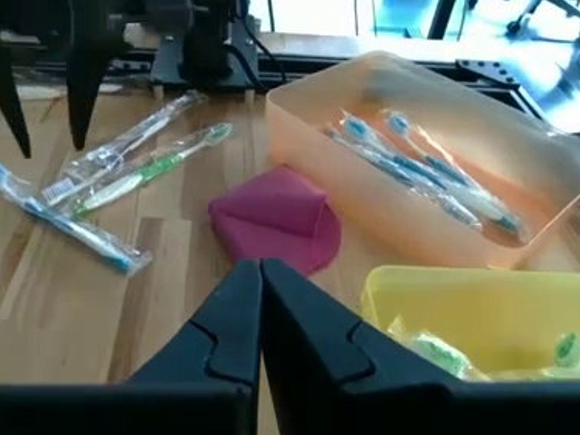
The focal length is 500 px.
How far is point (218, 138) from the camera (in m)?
0.527
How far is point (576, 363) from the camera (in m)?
0.318
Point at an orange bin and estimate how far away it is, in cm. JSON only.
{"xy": [536, 164], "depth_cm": 47.0}
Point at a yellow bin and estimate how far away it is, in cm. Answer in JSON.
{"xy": [502, 313], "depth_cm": 32.3}
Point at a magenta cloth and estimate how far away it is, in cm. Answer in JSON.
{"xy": [275, 221], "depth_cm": 41.4}
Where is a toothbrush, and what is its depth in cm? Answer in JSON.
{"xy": [118, 188], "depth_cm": 45.7}
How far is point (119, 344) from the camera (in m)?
0.337
